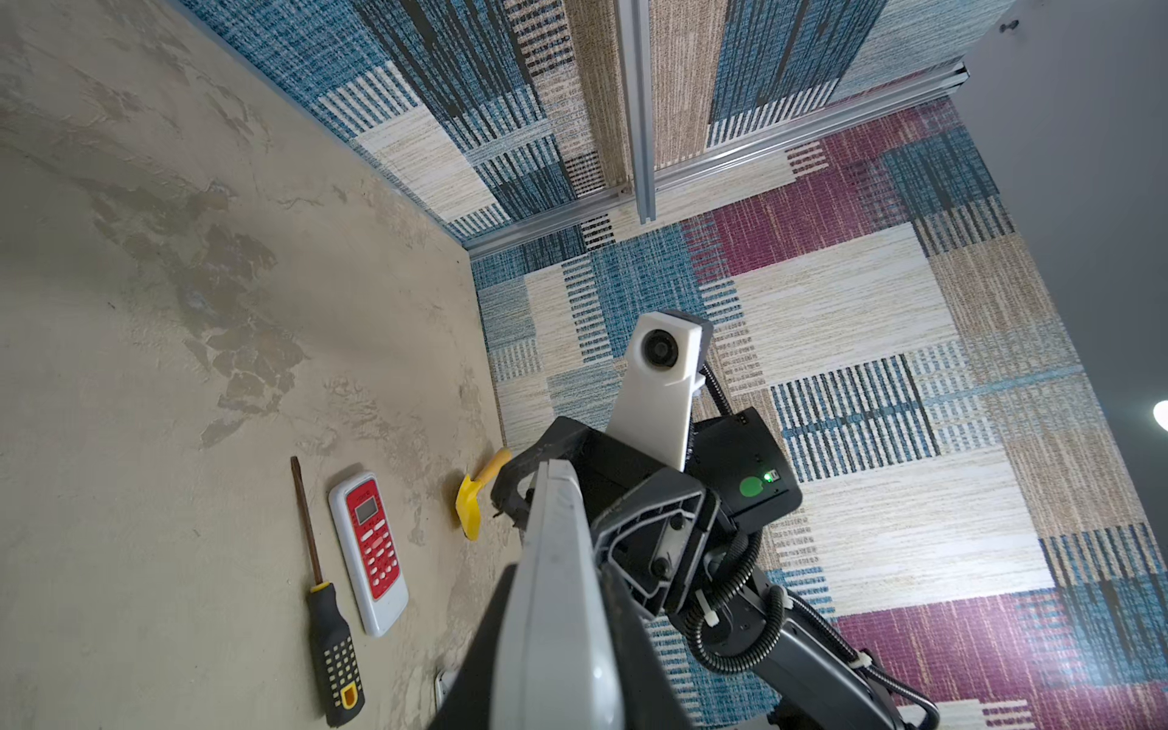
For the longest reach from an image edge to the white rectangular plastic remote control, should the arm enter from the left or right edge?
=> right
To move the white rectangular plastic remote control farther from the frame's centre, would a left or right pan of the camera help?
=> right
